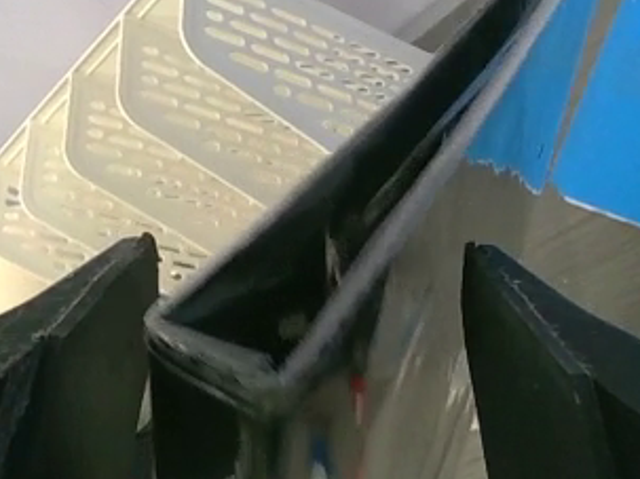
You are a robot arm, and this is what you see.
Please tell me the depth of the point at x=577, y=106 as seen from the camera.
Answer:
About 56.5 centimetres.
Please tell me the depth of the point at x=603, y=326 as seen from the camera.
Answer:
About 9.9 centimetres.
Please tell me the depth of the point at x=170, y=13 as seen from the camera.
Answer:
About 53.6 centimetres.
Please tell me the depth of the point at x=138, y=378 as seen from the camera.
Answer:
About 13.2 centimetres.
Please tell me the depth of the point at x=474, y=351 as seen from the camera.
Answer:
About 13.6 centimetres.
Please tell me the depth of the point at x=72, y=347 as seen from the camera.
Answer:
About 9.9 centimetres.
